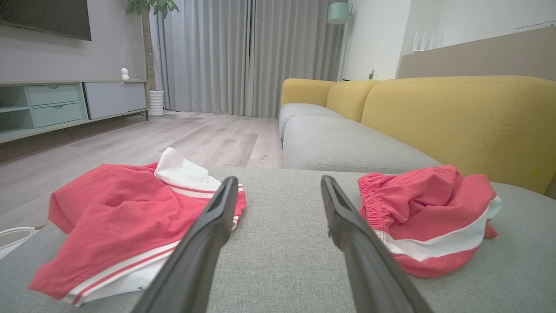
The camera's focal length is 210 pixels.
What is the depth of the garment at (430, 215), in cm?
25.8
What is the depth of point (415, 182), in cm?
26.7
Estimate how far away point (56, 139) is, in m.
1.748
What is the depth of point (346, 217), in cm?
7.6
